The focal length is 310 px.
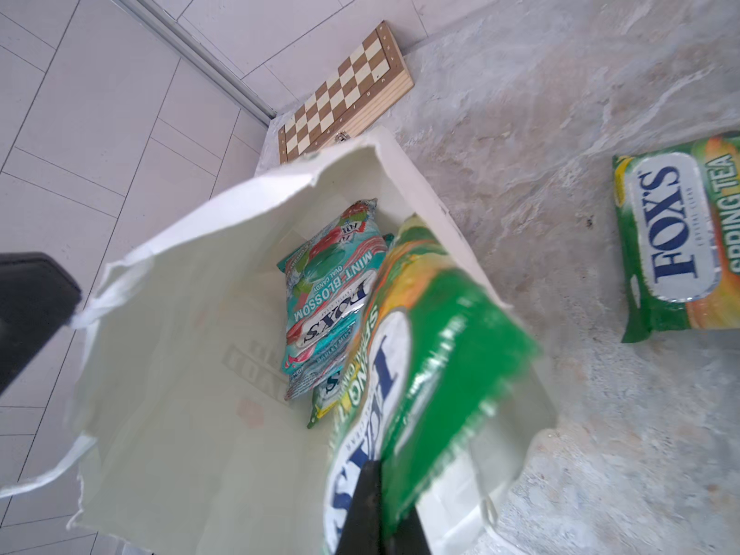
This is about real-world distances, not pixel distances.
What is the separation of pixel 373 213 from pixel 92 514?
26.6cm

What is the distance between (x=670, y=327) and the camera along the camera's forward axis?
0.185 meters

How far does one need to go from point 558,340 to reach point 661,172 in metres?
0.126

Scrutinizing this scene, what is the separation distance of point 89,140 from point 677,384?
77.2cm

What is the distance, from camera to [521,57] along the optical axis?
348 millimetres

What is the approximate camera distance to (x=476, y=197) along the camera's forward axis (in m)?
0.328

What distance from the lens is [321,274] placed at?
0.294 meters

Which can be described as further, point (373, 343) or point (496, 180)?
point (496, 180)

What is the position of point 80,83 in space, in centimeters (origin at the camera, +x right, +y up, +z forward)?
(-44.4, 27.9, 52.0)

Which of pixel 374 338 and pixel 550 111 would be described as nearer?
pixel 374 338

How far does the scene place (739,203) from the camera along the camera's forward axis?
0.177 m

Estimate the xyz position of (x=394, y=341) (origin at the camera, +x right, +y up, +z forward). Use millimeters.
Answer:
(7, -18, 92)

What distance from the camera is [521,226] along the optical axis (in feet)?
0.944

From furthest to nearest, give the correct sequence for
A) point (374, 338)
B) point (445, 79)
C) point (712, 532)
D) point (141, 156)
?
point (141, 156)
point (445, 79)
point (712, 532)
point (374, 338)

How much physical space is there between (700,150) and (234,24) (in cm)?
64.9

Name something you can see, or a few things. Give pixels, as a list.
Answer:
- green-yellow snack packet (414, 345)

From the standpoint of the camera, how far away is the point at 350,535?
0.060 metres

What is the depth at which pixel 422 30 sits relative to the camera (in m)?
0.481
